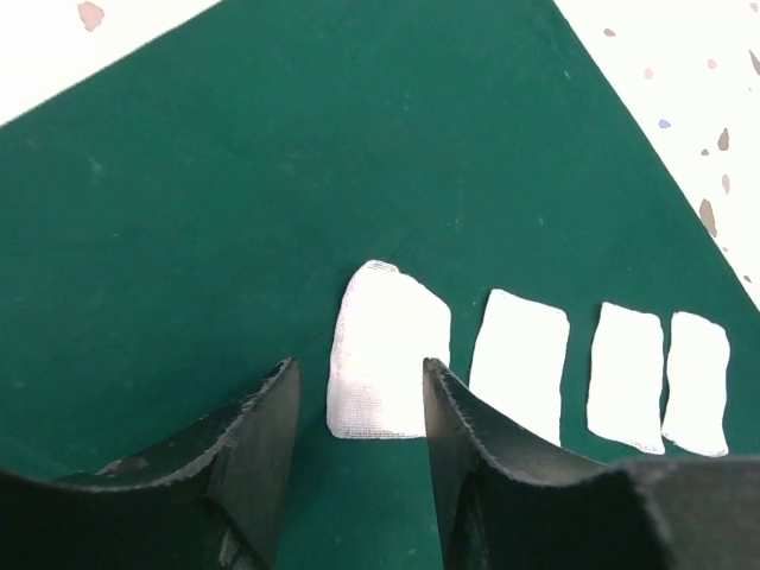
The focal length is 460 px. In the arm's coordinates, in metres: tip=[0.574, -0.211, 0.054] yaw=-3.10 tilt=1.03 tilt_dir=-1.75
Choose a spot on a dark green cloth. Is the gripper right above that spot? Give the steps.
Dark green cloth: pixel (196, 201)
Spot straight below the gripper: (336, 364)
Offset right in the image ~ -0.054 m
Offset up in the image ~ 0.057 m
Image right, in the arm's axes = (cos(yaw), sin(yaw)) = (cos(-3.10), sin(-3.10)) = (-0.999, -0.042)
Image up, in the arm's axes = (-sin(yaw), cos(yaw)) = (0.042, -0.999)
Move = offset right * image right + offset up * image up = -0.054 * (-0.999, -0.042) + 0.057 * (0.042, -0.999) = (0.056, -0.055) m
Goal = tip + move = (0.574, -0.211) + (0.056, -0.055) = (0.630, -0.266) m
Length of the move = sqrt(0.056**2 + (-0.055)**2) = 0.078 m
Lined up (within 0.02 m)? 0.078 >= 0.02, so no
